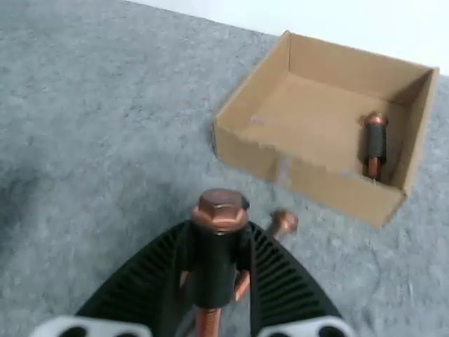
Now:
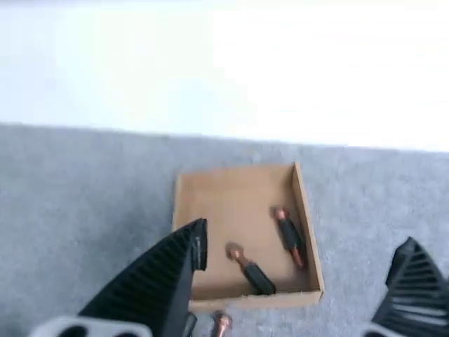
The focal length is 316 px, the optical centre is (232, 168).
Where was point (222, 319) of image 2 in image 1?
[286, 217]
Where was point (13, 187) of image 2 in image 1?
[77, 40]
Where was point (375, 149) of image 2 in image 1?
out of view
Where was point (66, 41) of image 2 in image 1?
out of view
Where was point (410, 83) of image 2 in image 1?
out of view
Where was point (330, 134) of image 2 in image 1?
out of view
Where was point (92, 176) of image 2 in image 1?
[163, 49]
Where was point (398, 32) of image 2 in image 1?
out of view
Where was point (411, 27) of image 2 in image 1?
out of view
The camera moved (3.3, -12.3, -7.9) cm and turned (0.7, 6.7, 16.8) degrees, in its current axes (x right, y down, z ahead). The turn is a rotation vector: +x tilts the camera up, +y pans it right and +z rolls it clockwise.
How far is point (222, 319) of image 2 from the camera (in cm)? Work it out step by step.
In image 1: (286, 217)
Lens distortion: small
Without the rotation = (286, 217) rotated by (-0.7, -6.7, -16.8) degrees = (261, 208)
Shift in y = 208 - 319 = -111 px
Pixels from centre = 208 - 168 = 40 px
Depth = (focal length * move down - pixels from centre * move ahead) / shift = (316 * (-12.3) - 40 * (-7.9)) / (-111) = (-3886.8 - (-316)) / (-111) = -3570.8 / (-111) = 32.2 cm
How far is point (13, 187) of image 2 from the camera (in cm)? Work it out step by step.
In image 1: (77, 40)
Lens distortion: small
Without the rotation = (77, 40) rotated by (-0.7, -6.7, -16.8) degrees = (-4, 94)
Shift in y = 94 - 187 = -93 px
Pixels from centre = 94 - 168 = -74 px
Depth = (focal length * move down - pixels from centre * move ahead) / shift = (316 * (-12.3) - (-74) * (-7.9)) / (-93) = (-3886.8 - 584.6) / (-93) = -4471.4 / (-93) = 48.1 cm
